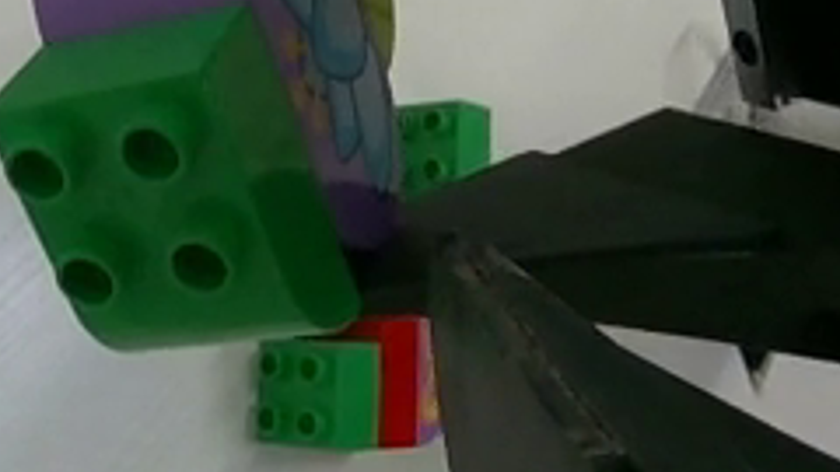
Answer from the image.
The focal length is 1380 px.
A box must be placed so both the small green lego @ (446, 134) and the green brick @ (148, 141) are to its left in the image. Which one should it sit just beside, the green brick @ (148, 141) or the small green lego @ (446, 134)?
the small green lego
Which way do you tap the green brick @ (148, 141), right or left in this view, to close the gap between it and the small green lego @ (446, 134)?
right
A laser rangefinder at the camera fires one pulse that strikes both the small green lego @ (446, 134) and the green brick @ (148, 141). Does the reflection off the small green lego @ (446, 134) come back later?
yes
